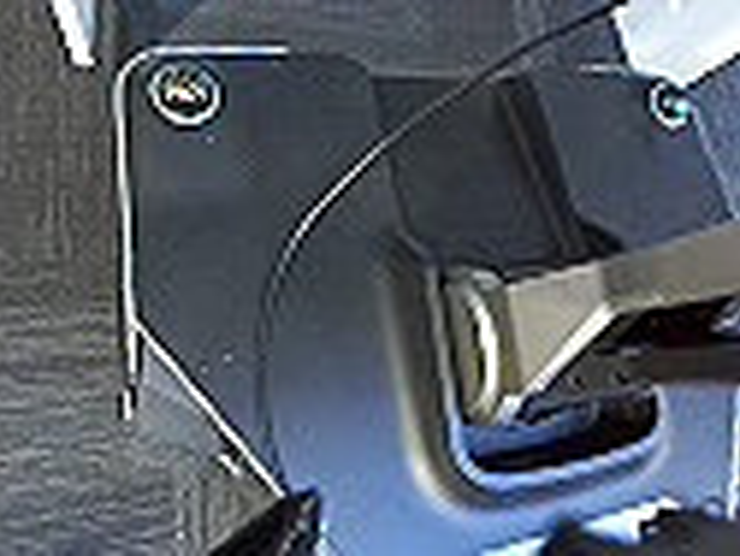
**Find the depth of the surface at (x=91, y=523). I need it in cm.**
62.4 centimeters

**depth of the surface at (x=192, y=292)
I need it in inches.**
16.2 inches

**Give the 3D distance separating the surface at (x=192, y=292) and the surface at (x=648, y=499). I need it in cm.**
43.8 centimeters

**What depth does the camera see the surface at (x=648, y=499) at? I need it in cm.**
46.9 centimeters

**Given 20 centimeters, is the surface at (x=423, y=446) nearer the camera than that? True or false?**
false

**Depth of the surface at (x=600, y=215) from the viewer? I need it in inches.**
22.1 inches

